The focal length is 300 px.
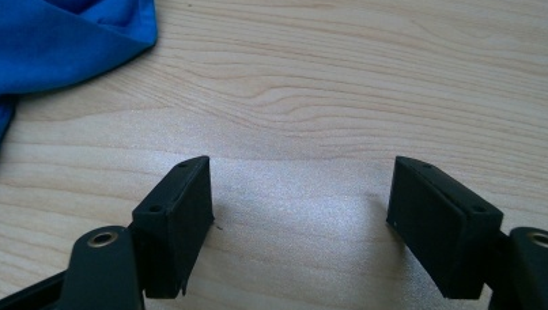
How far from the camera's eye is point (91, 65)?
13.3 cm

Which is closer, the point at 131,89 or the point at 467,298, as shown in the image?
the point at 467,298

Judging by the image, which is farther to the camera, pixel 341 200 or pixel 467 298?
pixel 341 200

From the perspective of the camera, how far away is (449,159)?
0.116 m

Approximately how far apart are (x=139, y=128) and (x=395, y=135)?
107 millimetres

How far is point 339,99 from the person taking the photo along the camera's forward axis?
0.433ft

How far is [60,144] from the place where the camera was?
12.1 centimetres

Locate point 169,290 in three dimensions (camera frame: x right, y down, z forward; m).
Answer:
(-0.023, 0.030, 0.065)

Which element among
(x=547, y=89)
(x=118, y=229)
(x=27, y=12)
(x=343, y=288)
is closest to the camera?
(x=118, y=229)

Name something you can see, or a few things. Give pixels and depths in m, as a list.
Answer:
- cloth (63, 34): 0.122 m

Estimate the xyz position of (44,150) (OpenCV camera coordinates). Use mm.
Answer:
(-93, -2, 120)

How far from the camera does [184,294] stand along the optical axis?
89 mm

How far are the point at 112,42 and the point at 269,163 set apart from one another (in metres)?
0.091

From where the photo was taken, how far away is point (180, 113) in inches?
5.07

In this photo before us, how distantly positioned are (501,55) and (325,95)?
0.094 m

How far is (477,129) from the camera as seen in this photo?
12.3cm

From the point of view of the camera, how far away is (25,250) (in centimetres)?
9.9

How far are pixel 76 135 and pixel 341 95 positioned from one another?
115mm
